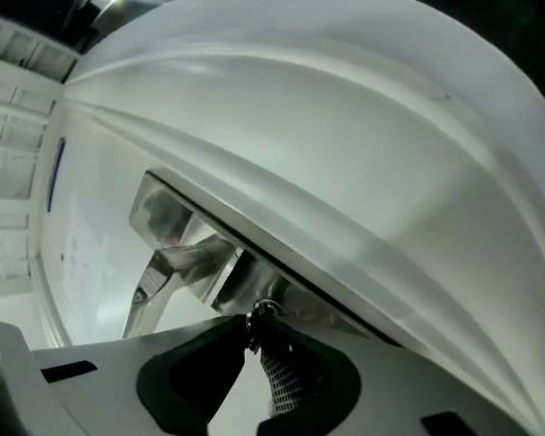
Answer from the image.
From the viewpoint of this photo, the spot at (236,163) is 4.1 in away.
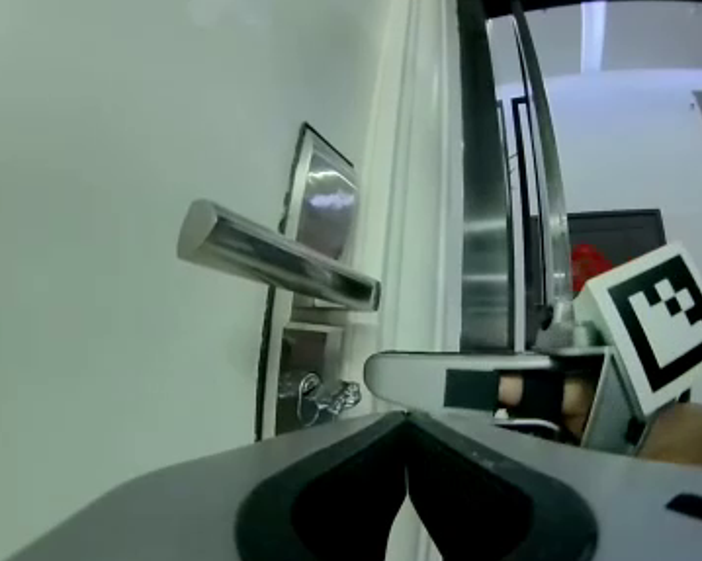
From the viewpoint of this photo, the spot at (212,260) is 3.9 in away.
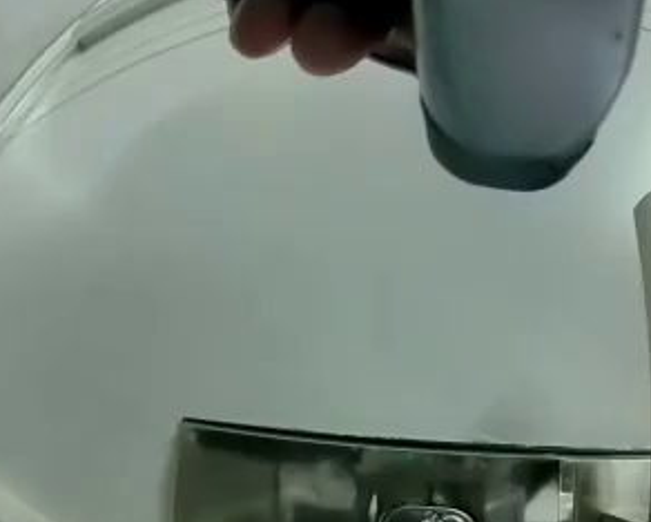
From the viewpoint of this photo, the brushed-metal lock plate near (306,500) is 4.7 in away.
